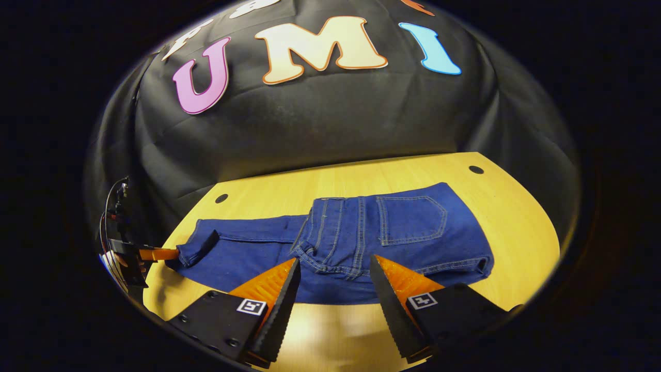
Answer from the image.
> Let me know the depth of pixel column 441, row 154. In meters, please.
The depth of pixel column 441, row 154 is 0.512 m.
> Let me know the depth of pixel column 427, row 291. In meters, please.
The depth of pixel column 427, row 291 is 0.072 m.
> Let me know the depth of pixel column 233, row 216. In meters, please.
The depth of pixel column 233, row 216 is 0.417 m.
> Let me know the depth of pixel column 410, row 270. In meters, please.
The depth of pixel column 410, row 270 is 0.104 m.
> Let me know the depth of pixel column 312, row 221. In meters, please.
The depth of pixel column 312, row 221 is 0.322 m.
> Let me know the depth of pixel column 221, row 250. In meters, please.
The depth of pixel column 221, row 250 is 0.285 m.
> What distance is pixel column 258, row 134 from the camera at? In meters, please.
Along the camera's viewing axis, pixel column 258, row 134 is 0.472 m out.
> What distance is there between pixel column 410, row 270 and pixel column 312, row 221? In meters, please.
The actual distance between pixel column 410, row 270 and pixel column 312, row 221 is close to 0.240 m.
